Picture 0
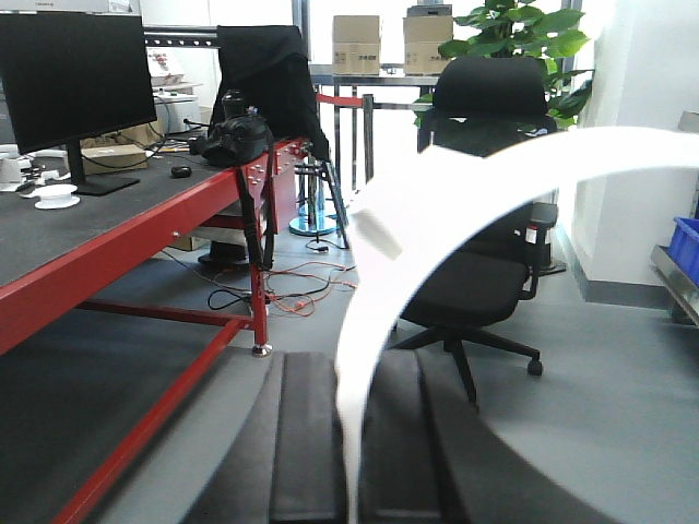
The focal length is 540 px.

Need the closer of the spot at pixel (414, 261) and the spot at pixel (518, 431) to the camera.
spot at pixel (414, 261)
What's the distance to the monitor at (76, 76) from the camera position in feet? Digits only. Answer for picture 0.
4.9
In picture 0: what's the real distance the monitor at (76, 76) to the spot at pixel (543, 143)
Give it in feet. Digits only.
5.5
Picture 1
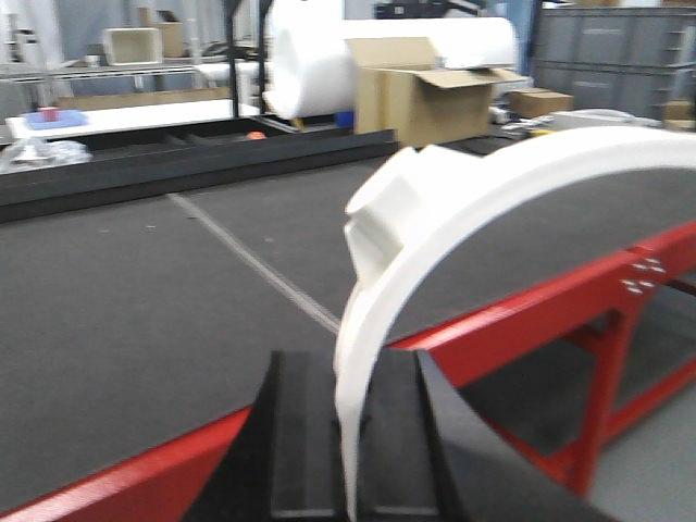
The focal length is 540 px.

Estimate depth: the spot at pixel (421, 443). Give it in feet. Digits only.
0.3
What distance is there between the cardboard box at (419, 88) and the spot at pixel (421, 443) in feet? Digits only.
5.6
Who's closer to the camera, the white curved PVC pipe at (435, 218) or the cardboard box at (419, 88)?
white curved PVC pipe
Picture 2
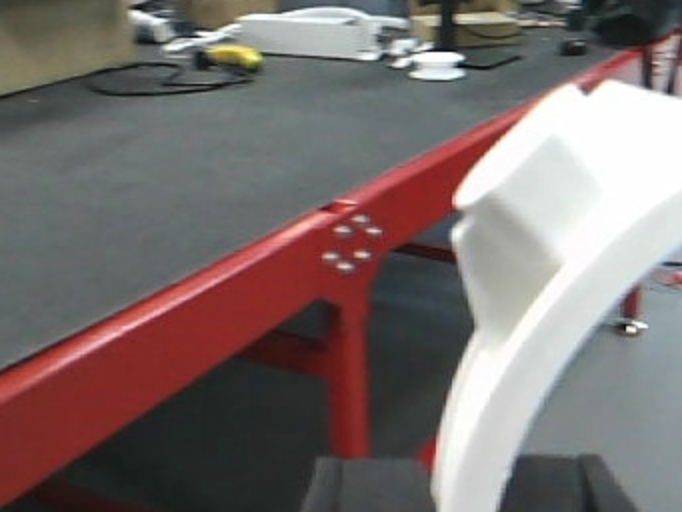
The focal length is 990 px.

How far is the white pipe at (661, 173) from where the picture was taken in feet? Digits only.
0.3
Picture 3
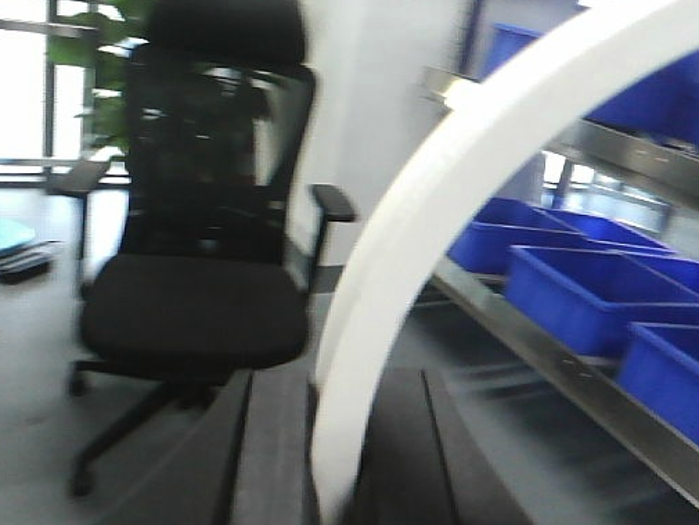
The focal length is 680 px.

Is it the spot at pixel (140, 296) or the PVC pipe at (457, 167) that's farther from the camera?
spot at pixel (140, 296)
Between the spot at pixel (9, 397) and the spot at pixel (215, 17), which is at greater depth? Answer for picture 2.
spot at pixel (215, 17)
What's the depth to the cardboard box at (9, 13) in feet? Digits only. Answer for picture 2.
5.9
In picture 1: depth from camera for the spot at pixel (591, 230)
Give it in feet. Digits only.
3.7
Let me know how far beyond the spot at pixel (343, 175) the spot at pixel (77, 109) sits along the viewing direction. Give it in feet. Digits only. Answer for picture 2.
1.4
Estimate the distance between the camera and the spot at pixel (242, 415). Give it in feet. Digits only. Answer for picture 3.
0.3
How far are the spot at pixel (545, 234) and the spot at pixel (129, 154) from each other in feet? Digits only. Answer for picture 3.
4.1
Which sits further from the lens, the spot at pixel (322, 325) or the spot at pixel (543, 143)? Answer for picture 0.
spot at pixel (322, 325)
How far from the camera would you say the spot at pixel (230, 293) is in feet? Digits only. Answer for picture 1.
3.0
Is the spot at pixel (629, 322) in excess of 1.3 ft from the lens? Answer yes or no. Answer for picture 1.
yes
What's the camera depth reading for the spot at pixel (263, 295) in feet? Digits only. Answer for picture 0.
6.7
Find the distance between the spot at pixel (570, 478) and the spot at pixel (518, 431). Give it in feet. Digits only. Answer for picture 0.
0.7
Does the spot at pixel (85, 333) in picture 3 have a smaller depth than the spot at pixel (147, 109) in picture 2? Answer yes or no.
yes
